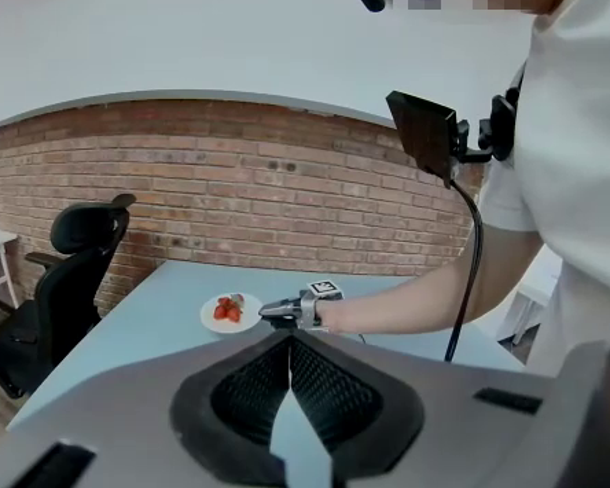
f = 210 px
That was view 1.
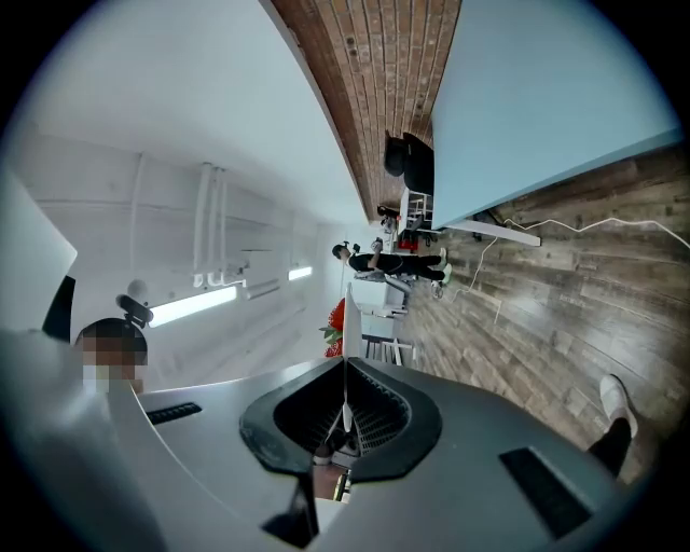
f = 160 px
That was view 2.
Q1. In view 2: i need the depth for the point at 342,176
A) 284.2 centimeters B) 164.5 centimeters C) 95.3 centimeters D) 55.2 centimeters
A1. B) 164.5 centimeters

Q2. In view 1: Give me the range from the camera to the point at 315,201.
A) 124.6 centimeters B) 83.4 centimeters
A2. B) 83.4 centimeters

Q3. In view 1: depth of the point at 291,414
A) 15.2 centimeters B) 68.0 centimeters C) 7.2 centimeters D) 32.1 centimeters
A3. D) 32.1 centimeters

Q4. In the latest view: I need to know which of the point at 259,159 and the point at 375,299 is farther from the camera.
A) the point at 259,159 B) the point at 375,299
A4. B) the point at 375,299

